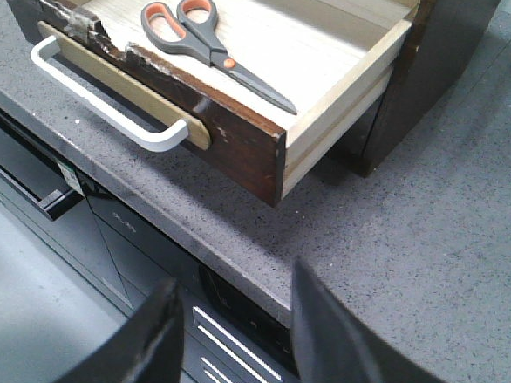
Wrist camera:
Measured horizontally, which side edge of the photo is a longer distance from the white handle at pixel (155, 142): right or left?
right
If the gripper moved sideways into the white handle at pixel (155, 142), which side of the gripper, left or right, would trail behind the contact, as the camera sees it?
right
